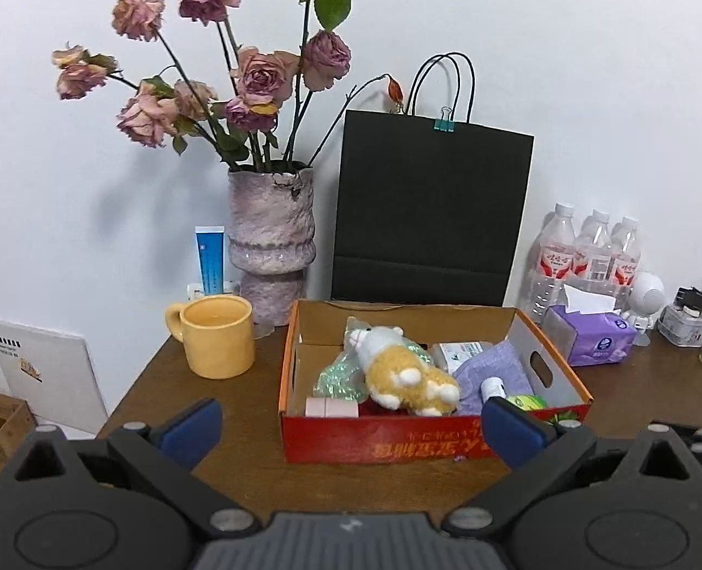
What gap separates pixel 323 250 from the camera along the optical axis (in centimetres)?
69.1

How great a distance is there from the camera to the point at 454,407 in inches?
15.95

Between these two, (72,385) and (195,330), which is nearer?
(195,330)

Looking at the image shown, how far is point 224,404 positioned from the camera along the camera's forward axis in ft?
1.506

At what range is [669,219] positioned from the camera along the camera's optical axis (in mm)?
623

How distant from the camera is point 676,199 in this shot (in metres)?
0.605

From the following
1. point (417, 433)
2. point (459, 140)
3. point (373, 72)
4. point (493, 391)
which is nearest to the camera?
point (417, 433)

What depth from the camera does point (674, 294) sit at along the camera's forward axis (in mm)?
685

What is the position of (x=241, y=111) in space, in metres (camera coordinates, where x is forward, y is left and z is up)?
(0.410, 0.120, 0.192)

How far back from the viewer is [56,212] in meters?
0.695

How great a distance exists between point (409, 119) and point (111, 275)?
2.143 ft

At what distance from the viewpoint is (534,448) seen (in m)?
0.098

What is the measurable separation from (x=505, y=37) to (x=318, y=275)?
1.698ft

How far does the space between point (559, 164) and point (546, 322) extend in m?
0.272

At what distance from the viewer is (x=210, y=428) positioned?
125mm

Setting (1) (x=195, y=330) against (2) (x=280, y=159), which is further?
(2) (x=280, y=159)

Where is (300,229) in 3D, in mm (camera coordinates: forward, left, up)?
(581, 72, 81)

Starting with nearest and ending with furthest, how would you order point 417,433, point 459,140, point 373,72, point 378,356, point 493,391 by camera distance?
point 417,433 → point 378,356 → point 493,391 → point 459,140 → point 373,72

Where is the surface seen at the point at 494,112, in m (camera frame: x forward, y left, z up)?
(0.587, -0.229, 0.279)

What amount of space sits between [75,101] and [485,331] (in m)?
0.859

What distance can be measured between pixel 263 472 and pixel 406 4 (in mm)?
667

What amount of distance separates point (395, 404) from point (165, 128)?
389mm

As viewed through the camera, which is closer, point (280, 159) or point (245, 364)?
point (245, 364)
